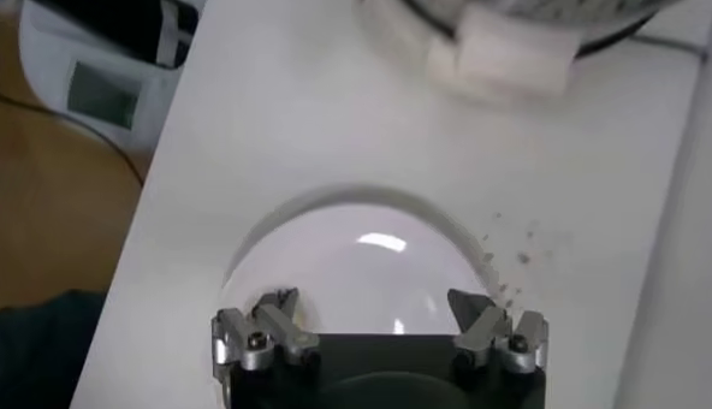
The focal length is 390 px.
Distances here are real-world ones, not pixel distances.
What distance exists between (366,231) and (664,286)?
0.355m

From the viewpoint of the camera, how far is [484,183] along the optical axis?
0.468m

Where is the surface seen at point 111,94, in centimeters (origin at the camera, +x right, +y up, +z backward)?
(-61.6, 27.7, -98.1)

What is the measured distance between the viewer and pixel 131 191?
1.228 metres

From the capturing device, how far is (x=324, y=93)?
1.522 ft

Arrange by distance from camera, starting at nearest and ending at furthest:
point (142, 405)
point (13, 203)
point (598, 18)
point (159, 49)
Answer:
point (598, 18) → point (142, 405) → point (159, 49) → point (13, 203)

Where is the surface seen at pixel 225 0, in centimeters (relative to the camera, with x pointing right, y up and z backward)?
(-15.5, 24.2, -46.5)

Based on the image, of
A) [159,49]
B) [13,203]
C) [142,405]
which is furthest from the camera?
[13,203]

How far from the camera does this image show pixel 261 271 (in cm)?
43.7

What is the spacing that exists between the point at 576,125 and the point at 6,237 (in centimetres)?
155.5

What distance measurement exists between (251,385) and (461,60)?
247mm

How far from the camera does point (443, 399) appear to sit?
12.8cm

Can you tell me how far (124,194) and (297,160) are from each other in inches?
39.83

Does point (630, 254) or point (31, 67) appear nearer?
point (630, 254)

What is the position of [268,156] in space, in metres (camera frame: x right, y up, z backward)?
(-0.102, 0.055, -0.458)

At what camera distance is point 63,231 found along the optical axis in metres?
1.218

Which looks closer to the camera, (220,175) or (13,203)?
(220,175)

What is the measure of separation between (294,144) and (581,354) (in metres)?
0.421

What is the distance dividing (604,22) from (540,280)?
30.2cm

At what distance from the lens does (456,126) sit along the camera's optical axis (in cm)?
46.9

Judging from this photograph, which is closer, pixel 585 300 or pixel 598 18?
pixel 598 18

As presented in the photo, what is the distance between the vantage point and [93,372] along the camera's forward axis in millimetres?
439

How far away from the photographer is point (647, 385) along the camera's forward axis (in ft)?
1.455
